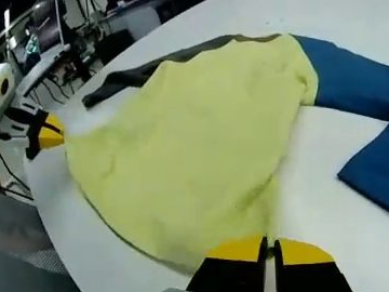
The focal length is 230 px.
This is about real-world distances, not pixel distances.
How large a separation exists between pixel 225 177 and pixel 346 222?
4.58 inches

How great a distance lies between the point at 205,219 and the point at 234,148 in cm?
8.6

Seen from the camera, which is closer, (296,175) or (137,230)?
(296,175)

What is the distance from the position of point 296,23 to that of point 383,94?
30.8cm

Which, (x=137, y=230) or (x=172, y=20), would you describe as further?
(x=172, y=20)

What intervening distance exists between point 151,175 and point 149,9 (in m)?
2.184

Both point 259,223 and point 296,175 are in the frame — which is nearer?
point 259,223

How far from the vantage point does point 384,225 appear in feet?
0.409

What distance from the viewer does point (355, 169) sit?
164 mm

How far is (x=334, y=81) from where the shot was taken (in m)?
0.243

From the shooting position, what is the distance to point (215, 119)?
0.915 feet

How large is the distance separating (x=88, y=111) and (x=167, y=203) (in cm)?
37.0

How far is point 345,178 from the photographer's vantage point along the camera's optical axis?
0.538ft

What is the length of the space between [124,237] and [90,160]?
0.142m

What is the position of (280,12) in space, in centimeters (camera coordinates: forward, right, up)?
(49.6, 20.4, 35.5)

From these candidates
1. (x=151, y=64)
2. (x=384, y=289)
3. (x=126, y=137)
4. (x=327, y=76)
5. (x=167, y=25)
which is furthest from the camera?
(x=167, y=25)

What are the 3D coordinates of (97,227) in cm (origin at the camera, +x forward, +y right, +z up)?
(24.8, -12.3, -9.6)

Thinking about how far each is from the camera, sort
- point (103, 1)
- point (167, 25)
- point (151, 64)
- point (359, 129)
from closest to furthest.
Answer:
point (359, 129) < point (151, 64) < point (167, 25) < point (103, 1)

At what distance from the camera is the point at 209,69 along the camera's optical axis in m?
0.373

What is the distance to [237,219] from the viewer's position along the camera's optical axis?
0.577ft

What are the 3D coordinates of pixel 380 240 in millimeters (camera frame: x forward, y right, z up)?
(119, 133, -77)

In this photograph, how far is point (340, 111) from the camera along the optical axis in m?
0.216

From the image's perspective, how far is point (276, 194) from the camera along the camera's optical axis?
0.593 feet
